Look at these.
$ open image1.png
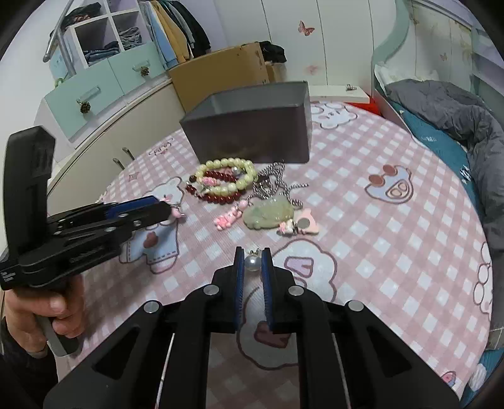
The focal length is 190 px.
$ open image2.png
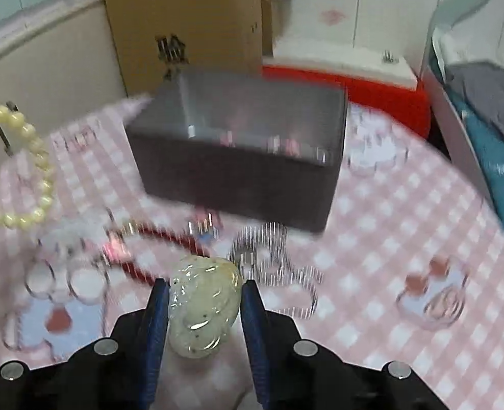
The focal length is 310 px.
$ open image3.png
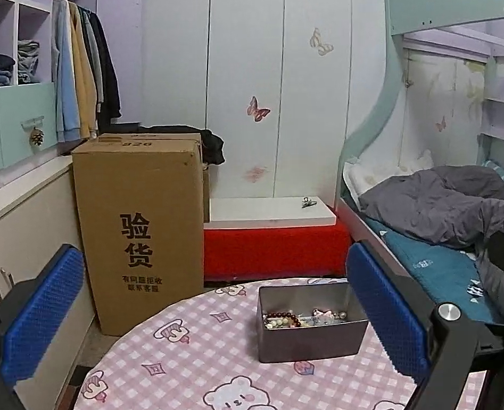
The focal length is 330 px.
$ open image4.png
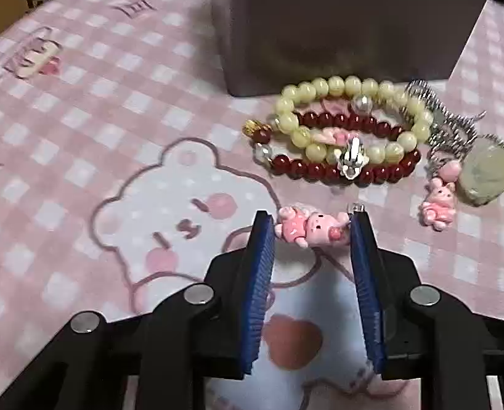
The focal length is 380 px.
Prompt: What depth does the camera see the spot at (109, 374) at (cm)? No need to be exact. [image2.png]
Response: 7cm

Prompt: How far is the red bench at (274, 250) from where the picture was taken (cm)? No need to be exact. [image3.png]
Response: 160cm

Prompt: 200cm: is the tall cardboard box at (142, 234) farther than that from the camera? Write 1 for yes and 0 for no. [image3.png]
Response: 0

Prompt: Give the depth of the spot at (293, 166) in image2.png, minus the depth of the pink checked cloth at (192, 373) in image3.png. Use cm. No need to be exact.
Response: -21cm

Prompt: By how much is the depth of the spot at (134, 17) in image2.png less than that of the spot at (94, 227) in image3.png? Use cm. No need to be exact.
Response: 27cm

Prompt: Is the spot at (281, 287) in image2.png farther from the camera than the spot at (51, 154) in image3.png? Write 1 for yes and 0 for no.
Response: 0

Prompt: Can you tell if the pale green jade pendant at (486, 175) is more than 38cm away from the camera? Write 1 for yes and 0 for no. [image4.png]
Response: 0

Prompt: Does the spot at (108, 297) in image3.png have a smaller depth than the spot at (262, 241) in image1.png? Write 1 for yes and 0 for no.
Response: 0

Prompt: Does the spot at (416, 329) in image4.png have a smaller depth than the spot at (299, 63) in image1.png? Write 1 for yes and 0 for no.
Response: 1

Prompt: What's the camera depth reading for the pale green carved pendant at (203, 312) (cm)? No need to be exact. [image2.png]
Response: 12cm

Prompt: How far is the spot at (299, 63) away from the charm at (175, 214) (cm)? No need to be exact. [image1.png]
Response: 154cm

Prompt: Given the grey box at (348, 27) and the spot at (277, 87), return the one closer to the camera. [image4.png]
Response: The grey box at (348, 27)

